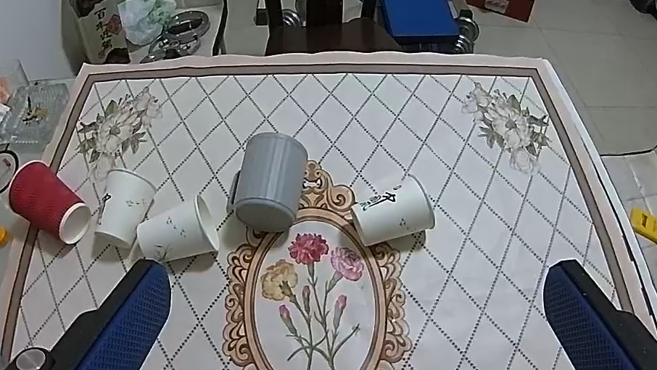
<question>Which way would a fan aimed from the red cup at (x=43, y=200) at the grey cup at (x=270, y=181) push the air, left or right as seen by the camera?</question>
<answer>Right.</answer>
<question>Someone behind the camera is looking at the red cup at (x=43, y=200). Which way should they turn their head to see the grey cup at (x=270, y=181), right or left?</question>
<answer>Right.</answer>
